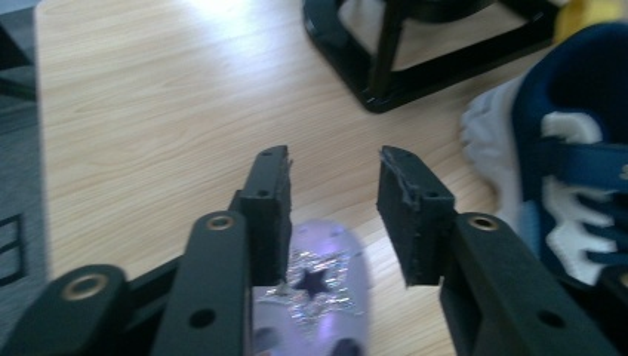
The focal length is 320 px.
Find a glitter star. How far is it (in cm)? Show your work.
Position in the image: (322, 300)
Endpoints: (298, 251), (314, 328)
Span in the image = sqrt((314 - 298)**2 + (328 - 251)**2) = 79 px
True span ~ 3.8 cm
Distance = focal length * true span / span in the image = 320 * 3.8 / 79 = 15.4 cm
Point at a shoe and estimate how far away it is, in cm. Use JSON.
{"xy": [545, 123], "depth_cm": 17.3}
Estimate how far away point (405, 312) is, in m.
0.195
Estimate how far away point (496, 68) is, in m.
0.311
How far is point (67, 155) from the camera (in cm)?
25.2
